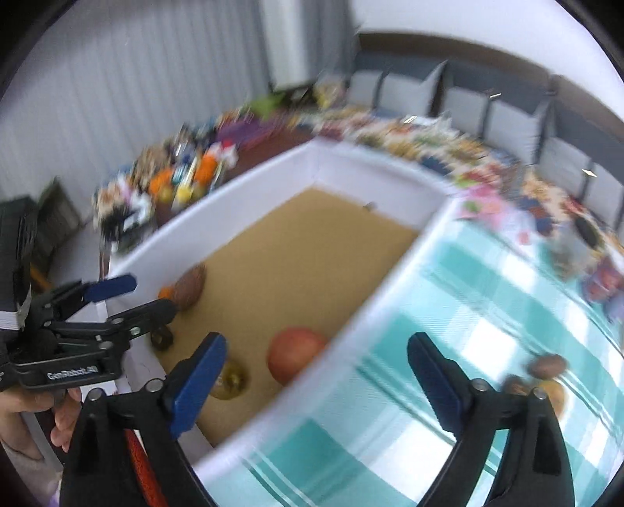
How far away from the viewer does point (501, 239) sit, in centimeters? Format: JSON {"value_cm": 35.6}
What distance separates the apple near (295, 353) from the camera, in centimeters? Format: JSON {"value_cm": 21.8}
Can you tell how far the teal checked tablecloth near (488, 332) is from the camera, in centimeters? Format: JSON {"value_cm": 26.1}
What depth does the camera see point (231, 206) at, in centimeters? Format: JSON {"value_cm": 38.4}
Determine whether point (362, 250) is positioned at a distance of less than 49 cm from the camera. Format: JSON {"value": true}
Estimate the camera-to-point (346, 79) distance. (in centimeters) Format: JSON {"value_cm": 116.5}
